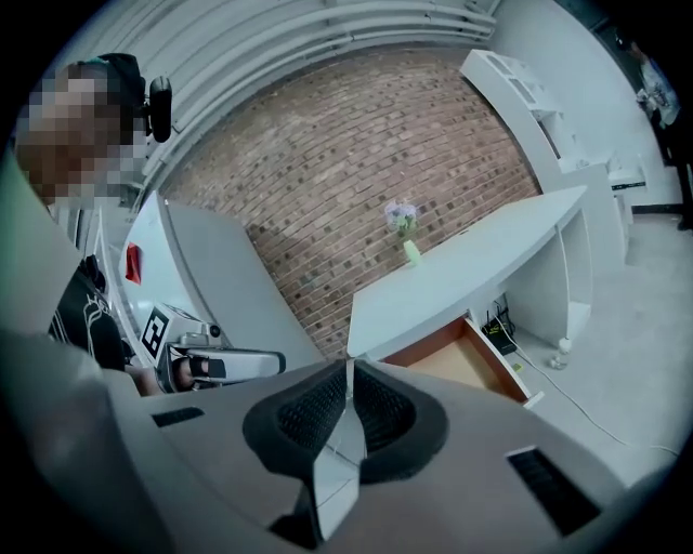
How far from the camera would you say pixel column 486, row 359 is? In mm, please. 384 millimetres
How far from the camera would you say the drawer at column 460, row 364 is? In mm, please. 433 millimetres
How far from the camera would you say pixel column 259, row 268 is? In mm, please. 873 millimetres
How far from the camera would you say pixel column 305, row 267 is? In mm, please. 1008 millimetres
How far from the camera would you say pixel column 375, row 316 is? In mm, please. 546 millimetres
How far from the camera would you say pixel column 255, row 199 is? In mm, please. 955 millimetres
